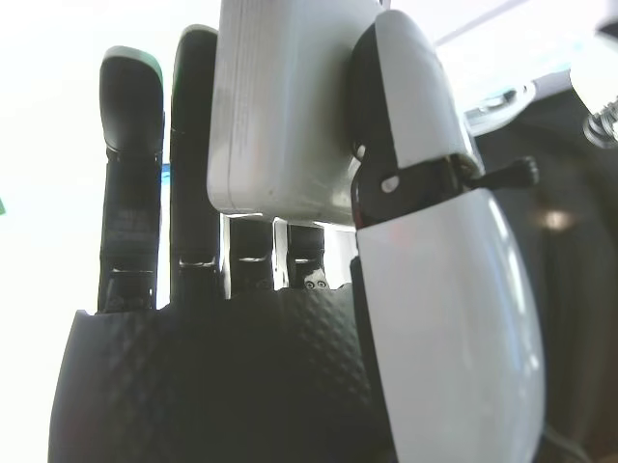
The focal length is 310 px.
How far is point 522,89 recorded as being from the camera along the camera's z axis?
29.0 centimetres
